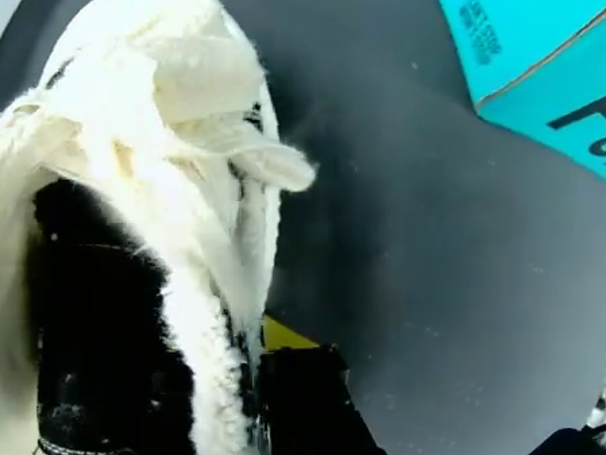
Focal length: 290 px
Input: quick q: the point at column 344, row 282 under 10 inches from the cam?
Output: yes
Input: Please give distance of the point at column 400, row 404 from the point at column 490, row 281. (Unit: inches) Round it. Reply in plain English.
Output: The actual distance between the point at column 400, row 404 and the point at column 490, row 281 is close to 3 inches.
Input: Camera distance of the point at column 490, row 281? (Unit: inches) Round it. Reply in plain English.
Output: In camera coordinates, the point at column 490, row 281 has a depth of 6 inches.
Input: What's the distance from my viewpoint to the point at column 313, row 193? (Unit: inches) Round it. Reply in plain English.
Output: The estimated depth of the point at column 313, row 193 from the camera is 5 inches.
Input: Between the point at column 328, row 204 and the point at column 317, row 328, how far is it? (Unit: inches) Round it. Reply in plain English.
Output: The point at column 328, row 204 lies at a distance from the point at column 317, row 328 of about 2 inches.
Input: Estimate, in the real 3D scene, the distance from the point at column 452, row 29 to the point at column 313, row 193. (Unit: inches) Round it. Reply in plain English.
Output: A straight line from the point at column 452, row 29 to the point at column 313, row 193 would be 6 inches long.
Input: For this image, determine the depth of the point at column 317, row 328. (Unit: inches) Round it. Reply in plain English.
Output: The scene depth at the point at column 317, row 328 is 5 inches.
